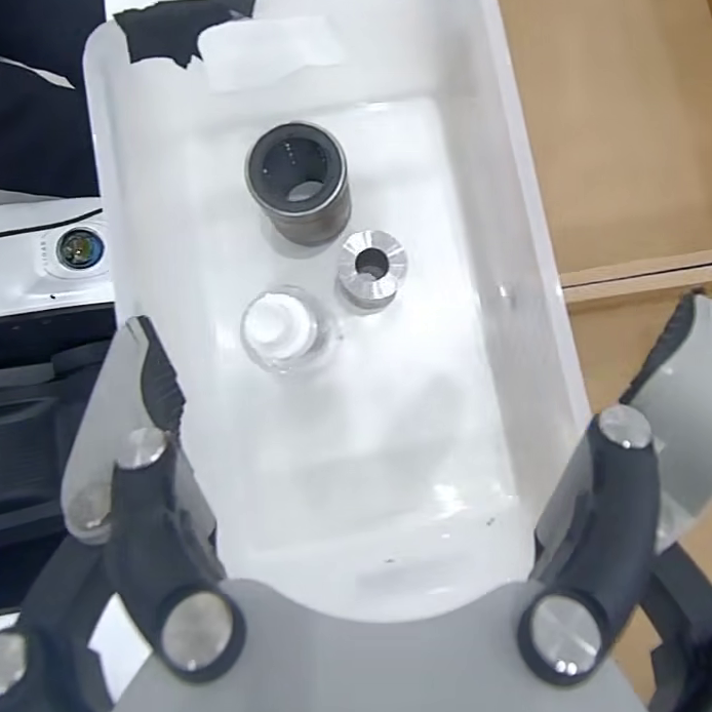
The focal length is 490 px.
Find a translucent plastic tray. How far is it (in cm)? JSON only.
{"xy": [428, 165], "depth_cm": 32.6}
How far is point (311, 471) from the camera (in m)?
0.299
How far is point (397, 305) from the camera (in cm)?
31.5
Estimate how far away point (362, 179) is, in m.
0.323
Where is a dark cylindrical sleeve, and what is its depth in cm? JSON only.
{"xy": [298, 182], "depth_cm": 28.9}
